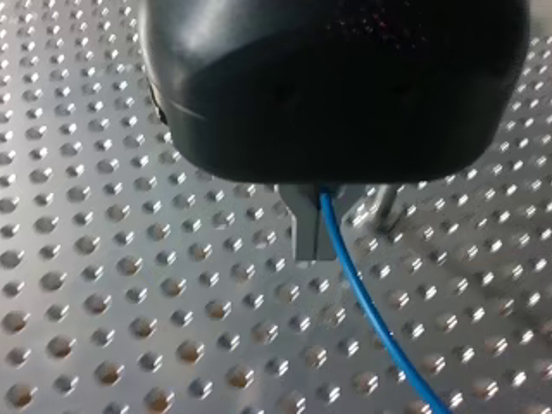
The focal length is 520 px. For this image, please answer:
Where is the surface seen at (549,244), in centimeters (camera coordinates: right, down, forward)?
(12.5, 1.7, 24.0)

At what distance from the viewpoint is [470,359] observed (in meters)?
0.20

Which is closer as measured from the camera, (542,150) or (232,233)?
(232,233)

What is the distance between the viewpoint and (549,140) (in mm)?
288

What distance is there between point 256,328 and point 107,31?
0.671ft

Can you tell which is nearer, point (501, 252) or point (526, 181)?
point (501, 252)

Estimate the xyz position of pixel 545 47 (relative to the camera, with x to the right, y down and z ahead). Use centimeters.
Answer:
(17.7, -10.5, 34.9)

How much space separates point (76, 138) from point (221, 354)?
0.423 ft

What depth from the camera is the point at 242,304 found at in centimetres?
20.3

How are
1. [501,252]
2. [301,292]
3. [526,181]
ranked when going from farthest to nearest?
[526,181], [501,252], [301,292]

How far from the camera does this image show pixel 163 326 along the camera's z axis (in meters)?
0.19

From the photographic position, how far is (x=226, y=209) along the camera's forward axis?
0.23 m

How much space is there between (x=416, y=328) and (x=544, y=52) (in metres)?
0.24

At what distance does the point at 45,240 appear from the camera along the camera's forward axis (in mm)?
212

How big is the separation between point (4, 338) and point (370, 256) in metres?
0.14

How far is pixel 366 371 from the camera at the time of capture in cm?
19.0

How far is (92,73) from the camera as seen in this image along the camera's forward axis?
28.4 cm

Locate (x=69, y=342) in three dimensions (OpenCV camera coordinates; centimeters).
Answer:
(-7.3, 4.8, 18.6)

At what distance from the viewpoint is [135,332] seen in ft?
0.63

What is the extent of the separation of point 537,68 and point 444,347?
220mm

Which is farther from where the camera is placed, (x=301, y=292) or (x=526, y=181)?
(x=526, y=181)

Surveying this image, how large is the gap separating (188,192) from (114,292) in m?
0.06

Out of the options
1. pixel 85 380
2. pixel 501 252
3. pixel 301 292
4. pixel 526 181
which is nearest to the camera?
pixel 85 380
